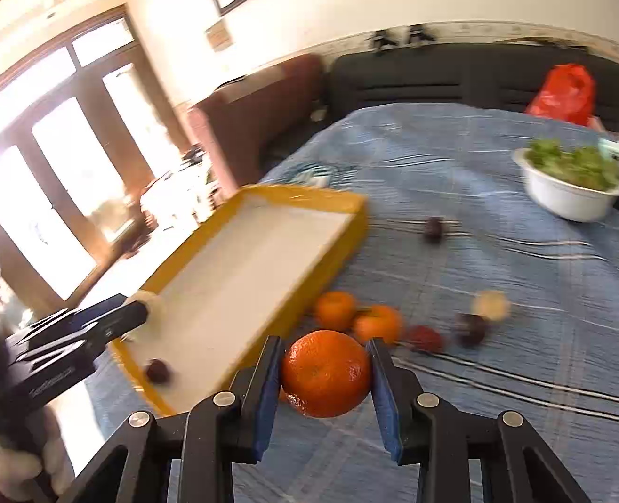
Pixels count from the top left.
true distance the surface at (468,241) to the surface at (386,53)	1.475 metres
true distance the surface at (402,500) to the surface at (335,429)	0.077 metres
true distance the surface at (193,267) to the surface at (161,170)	3.078 metres
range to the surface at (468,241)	0.275 metres
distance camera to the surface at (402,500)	0.132 metres
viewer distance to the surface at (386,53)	1.265 metres
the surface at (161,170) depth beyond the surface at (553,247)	2.689 metres
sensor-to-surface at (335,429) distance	0.190 metres
